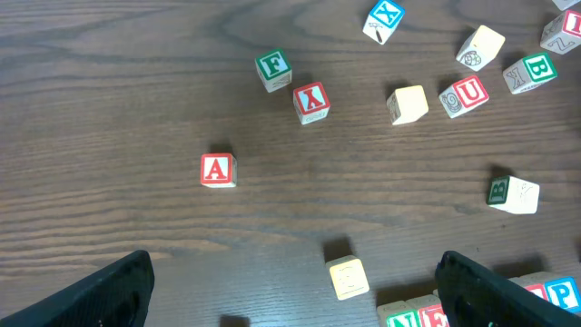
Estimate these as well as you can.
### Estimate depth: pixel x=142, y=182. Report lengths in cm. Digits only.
31.6

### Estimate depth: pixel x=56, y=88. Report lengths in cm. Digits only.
33.5

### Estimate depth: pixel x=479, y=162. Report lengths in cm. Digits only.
32.5

